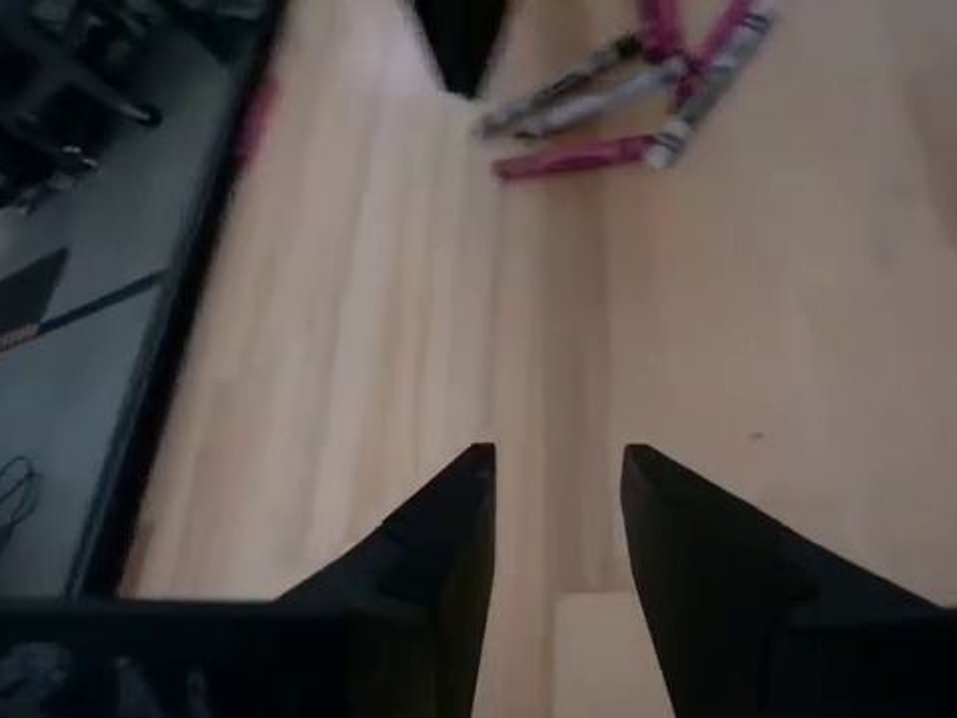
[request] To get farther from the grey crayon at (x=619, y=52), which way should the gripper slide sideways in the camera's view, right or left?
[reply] Left.
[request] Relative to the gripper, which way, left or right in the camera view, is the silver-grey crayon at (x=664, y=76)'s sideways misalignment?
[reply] Right.
